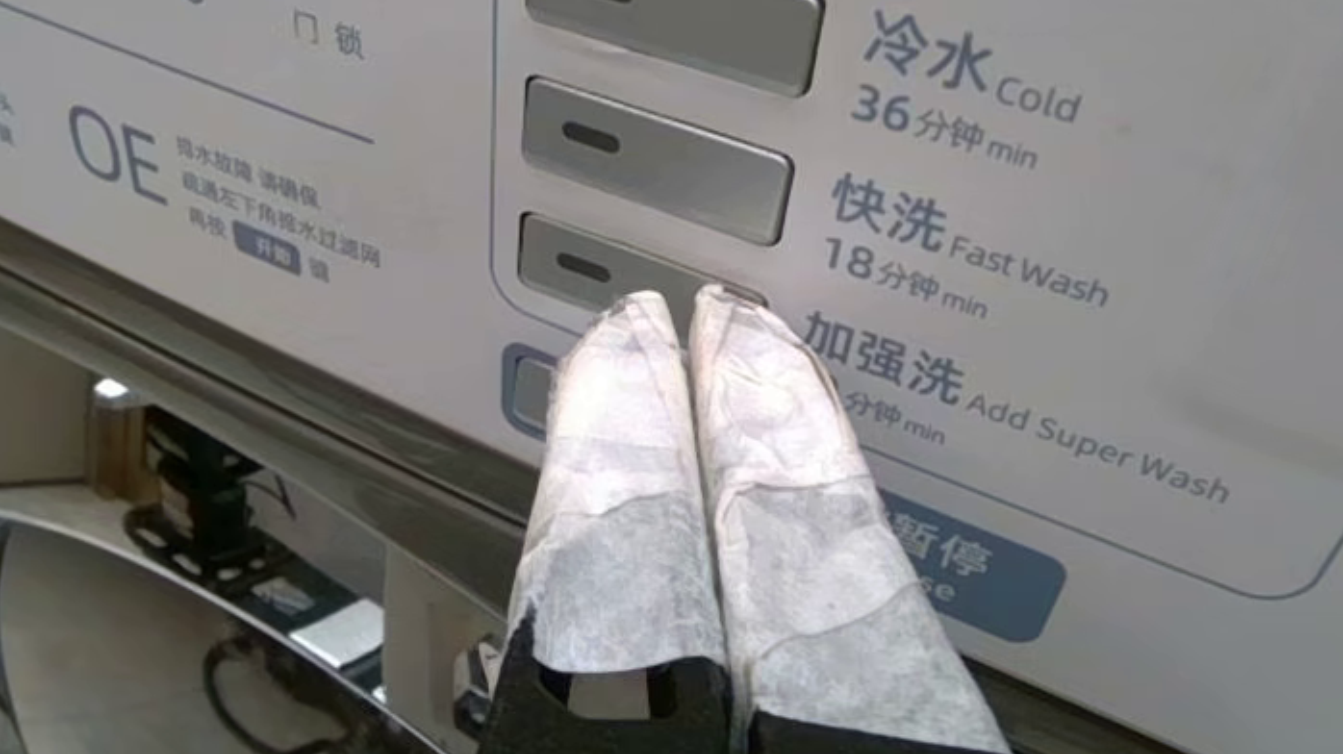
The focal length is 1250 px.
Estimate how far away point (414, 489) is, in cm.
20.2
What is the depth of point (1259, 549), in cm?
13.7
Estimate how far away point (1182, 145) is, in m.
0.119
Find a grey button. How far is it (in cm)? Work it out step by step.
Position in the image: (616, 147)
Opposite edges: (525, 115), (784, 204)
Span in the image = √((784 - 525)² + (204 - 115)²) = 274 px
True span ≈ 3.4 cm
Depth = focal length × true span / span in the image = 1250 × 3.4 / 274 = 15.5 cm
